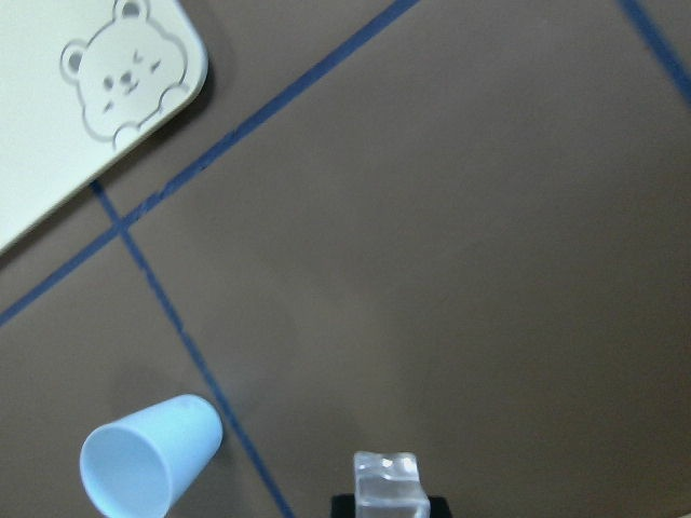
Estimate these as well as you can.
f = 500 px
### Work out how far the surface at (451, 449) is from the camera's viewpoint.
35.6cm

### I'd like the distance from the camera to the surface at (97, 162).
41.5cm

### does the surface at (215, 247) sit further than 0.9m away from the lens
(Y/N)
N

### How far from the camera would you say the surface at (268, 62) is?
36.4cm

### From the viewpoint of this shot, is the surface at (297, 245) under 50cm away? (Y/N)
Y

